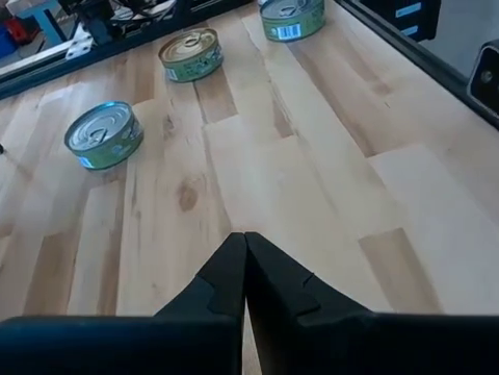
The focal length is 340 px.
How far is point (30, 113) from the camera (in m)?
0.547
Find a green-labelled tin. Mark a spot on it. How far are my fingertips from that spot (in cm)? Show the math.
Where the fingertips would meet: pixel (247, 249), depth ≈ 11.0 cm
Green-labelled tin: pixel (104, 134), depth ≈ 36.9 cm
Ahead = object depth − fingertip depth = 36.9 − 11.0 = 25.9 cm
Right of the fingertips ≈ -13.3 cm
Down from the fingertips ≈ -8.0 cm
Straight-line distance = √(ahead² + right² + down²) = √(25.9² + (-13.3)² + (-8.0)²) = 30.2 cm
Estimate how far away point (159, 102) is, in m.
0.439
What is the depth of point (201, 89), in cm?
42.8
